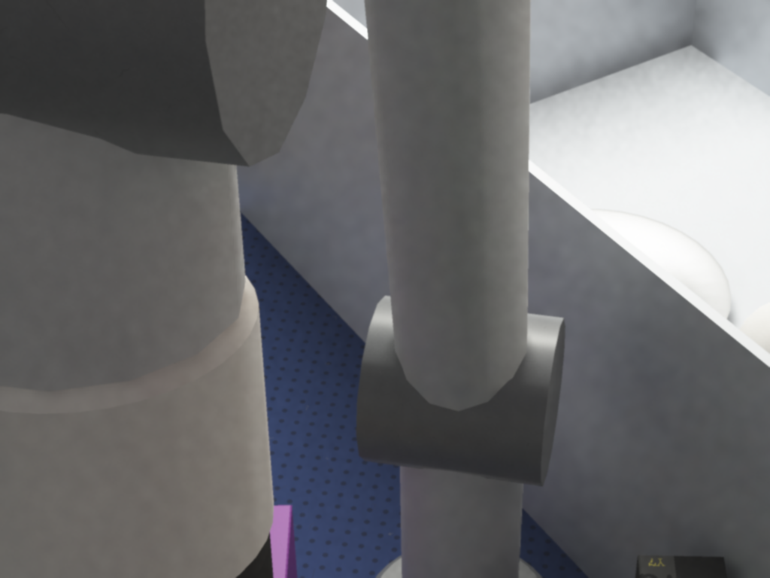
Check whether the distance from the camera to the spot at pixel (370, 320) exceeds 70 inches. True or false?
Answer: False
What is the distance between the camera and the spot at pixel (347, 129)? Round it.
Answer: Approx. 37 inches
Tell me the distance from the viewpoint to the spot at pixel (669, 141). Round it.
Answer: Approx. 47 inches
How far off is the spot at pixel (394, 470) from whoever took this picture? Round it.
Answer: Approx. 37 inches
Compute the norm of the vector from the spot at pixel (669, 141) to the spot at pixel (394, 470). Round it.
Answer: Approx. 15 inches
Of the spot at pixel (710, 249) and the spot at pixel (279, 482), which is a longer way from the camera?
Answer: The spot at pixel (710, 249)
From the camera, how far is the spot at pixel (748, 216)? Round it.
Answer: Approx. 44 inches
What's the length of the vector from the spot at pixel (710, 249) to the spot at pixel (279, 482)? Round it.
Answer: Approx. 13 inches
